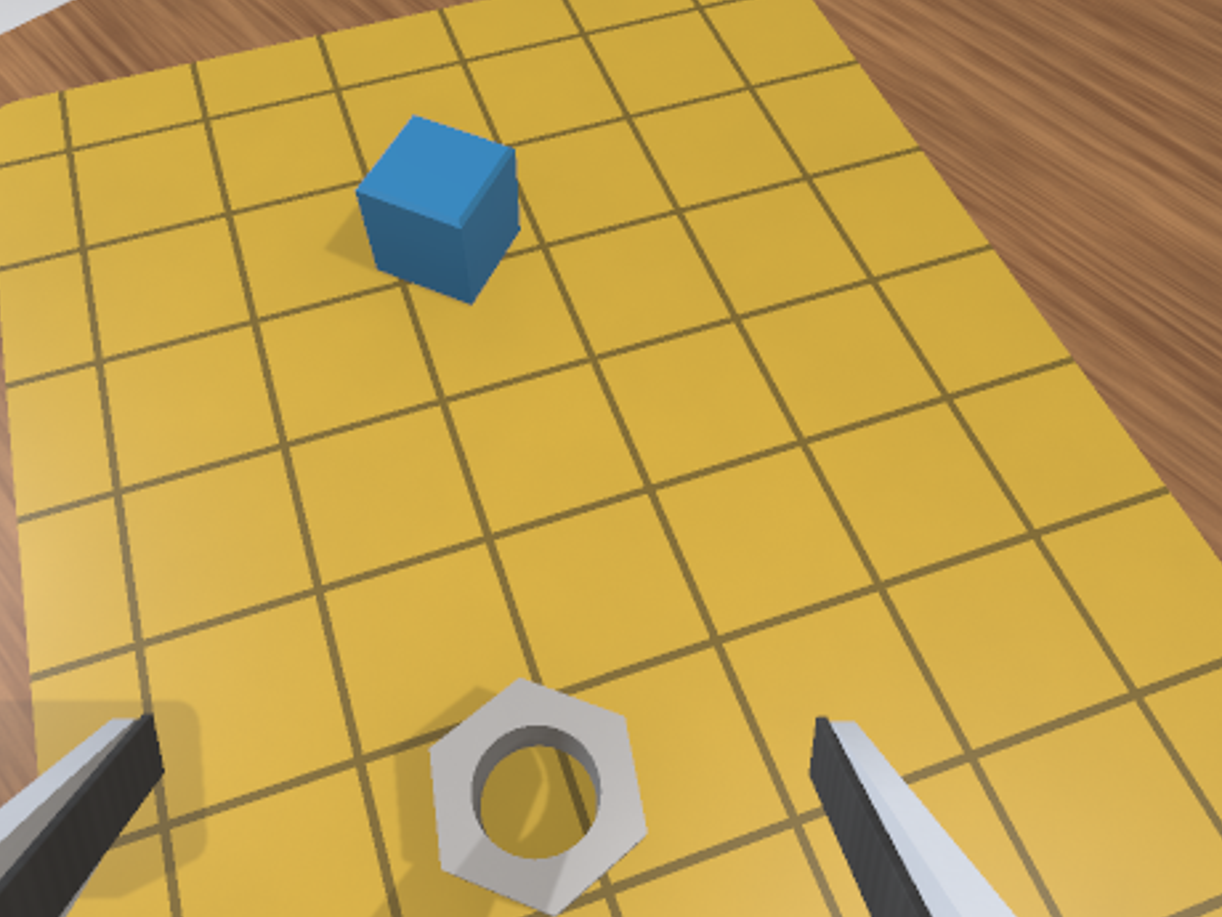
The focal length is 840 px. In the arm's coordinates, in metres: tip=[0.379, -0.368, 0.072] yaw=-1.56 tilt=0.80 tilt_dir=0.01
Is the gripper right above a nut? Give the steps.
Nut: at (516, 732)
Where the gripper would land if lowered straight down: (516, 819)
Error right in the picture ≈ 0.001 m
Error up in the picture ≈ 0.015 m
Picture right, in the arm's axes = (cos(yaw), sin(yaw)) = (cos(-1.56), sin(-1.56)) = (0.011, -1.000)
Picture up, in the arm's axes = (-sin(yaw), cos(yaw)) = (1.000, 0.011)
Move = error right · picture right + error up · picture up = 0.001 · (0.011, -1.000) + 0.015 · (1.000, 0.011) = (0.015, -0.001) m
Goal = tip + move = (0.379, -0.368) + (0.015, -0.001) = (0.394, -0.369) m
Distance to move = √(0.015² + (-0.001)²) = 0.015 m
Lined up (within 0.02 m)? 0.015 < 0.02, so yes
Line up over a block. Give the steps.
Block: at (442, 208)
Where the gripper would land if lowered straight down: (516, 819)
Error right in the picture ≈ -0.020 m
Error up in the picture ≈ 0.141 m
Picture right, in the arm's axes = (cos(yaw), sin(yaw)) = (cos(-1.56), sin(-1.56)) = (0.011, -1.000)
Picture up, in the arm's axes = (-sin(yaw), cos(yaw)) = (1.000, 0.011)
Move = error right · picture right + error up · picture up = -0.020 · (0.011, -1.000) + 0.141 · (1.000, 0.011) = (0.141, 0.022) m
Goal = tip + move = (0.379, -0.368) + (0.141, 0.022) = (0.520, -0.346) m
Distance to move = √(0.141² + 0.022²) = 0.143 m
Lined up to begin with (within 0.02 m)? 0.143 ≥ 0.02, so no
